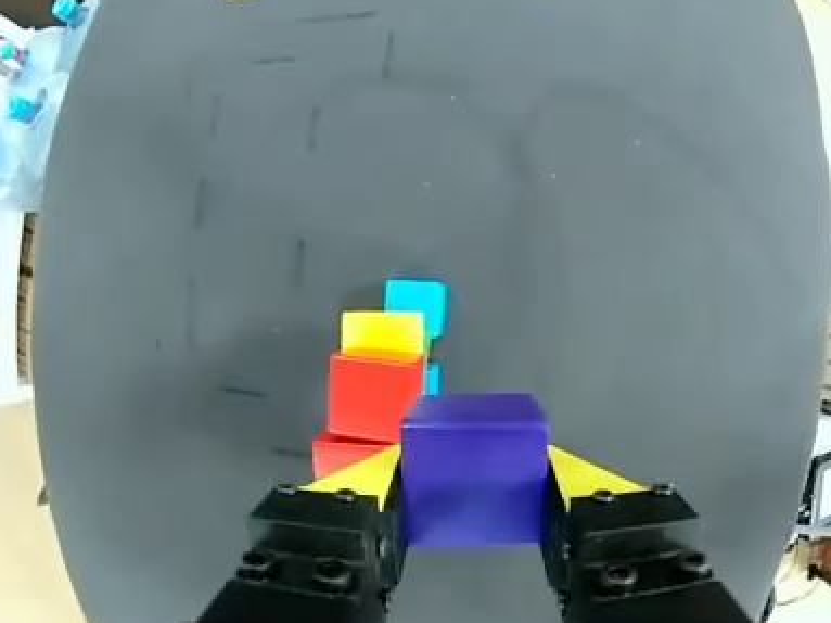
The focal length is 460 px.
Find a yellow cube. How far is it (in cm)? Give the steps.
Position in the image: (367, 333)
Edges: (341, 335), (424, 335)
Size in pixels = 424 - 341 = 83 px
True size: about 3.5 cm
Distance from the camera = focal length * true size / size in pixels = 460 * 3.5 / 83 = 19.4 cm
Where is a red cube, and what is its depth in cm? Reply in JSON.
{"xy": [333, 452], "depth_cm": 15.3}
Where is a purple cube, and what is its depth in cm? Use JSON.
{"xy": [474, 448], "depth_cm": 9.1}
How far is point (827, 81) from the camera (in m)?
1.034
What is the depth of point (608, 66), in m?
0.279
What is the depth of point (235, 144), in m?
0.280
